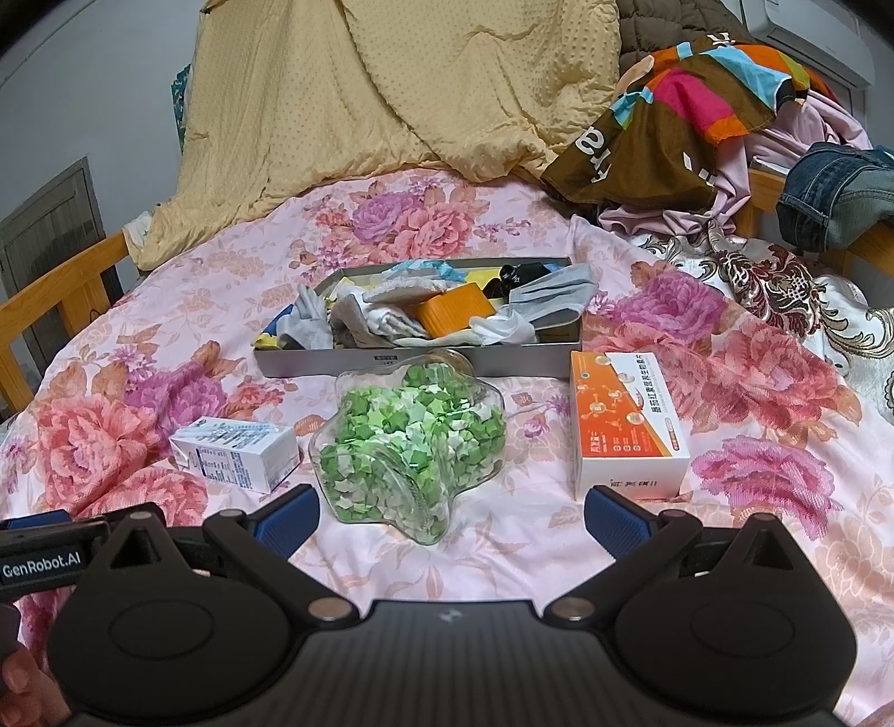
whats closer to the camera the orange box @ (628, 425) or the grey tray @ (410, 360)
Return JSON. Answer: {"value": "orange box"}
How far does the bed @ (754, 392) lie from the point of view of this shot in millimetres? Return JSON. Answer: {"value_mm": 269}
What's the range from the camera to the milk carton @ (237, 456) in millimetres? Return JSON. Answer: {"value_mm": 289}
the star-shaped jar @ (413, 442) how wide
Report lengths in millimetres. Return JSON. Answer: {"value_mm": 137}
I'd like to know the distance between the bed @ (754, 392) and the milk carton @ (237, 456). Report lengths in millimetres. Return JSON. Answer: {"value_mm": 412}
